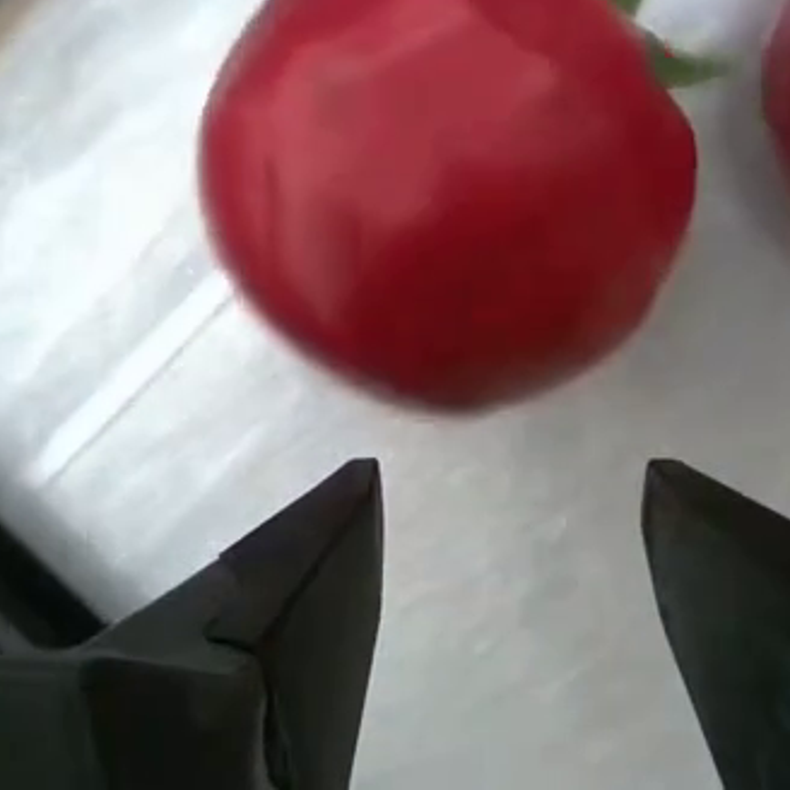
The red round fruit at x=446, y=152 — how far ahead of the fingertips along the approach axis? around 1.5 cm
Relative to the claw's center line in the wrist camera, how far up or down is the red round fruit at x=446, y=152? up by 4.6 cm
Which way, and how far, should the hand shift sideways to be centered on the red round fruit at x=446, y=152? left by 0.9 cm
